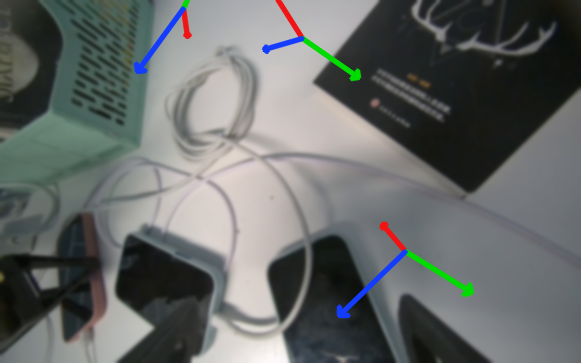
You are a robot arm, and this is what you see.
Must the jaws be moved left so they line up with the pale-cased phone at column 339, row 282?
No

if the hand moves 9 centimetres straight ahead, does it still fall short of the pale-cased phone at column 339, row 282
No

